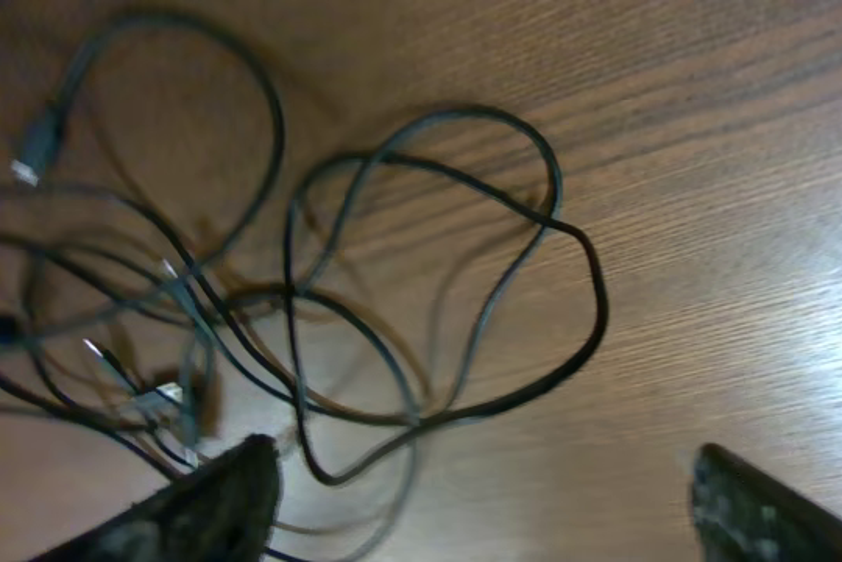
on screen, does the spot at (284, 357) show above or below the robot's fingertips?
above
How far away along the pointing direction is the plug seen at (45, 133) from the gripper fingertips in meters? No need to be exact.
0.16
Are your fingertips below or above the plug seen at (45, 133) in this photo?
below
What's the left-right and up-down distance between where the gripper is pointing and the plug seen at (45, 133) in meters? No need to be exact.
0.20 to the left / 0.04 up
